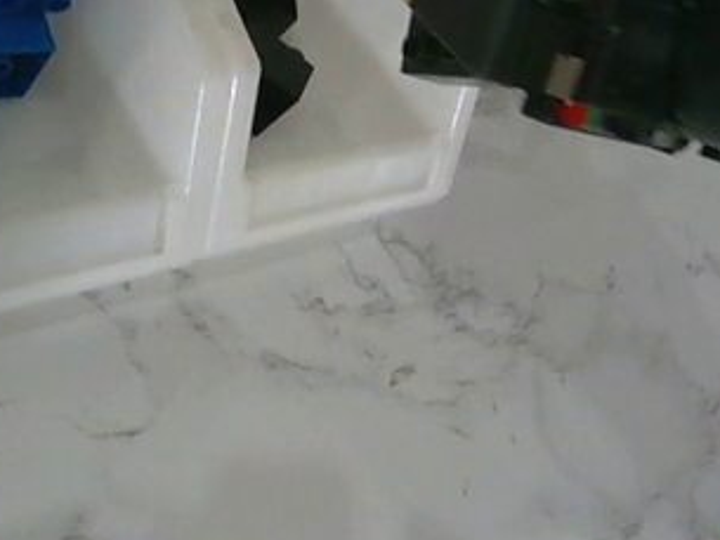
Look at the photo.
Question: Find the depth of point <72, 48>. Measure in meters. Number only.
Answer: 0.290

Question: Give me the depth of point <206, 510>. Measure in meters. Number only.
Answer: 0.296

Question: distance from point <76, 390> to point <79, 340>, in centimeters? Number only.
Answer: 1.6

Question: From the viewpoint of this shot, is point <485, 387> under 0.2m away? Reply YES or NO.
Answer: NO

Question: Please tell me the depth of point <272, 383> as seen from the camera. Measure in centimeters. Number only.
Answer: 32.8

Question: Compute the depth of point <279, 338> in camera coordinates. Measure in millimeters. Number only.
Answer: 336

